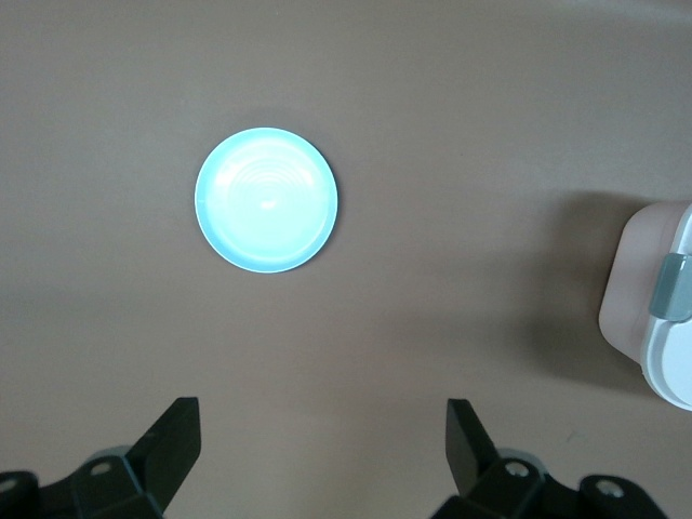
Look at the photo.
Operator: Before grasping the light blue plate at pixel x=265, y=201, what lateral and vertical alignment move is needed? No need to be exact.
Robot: left by 10 centimetres, then up by 11 centimetres
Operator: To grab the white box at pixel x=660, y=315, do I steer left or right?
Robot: right
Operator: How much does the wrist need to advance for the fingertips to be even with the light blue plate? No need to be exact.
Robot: 40 centimetres
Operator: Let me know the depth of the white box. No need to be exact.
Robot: 41 centimetres
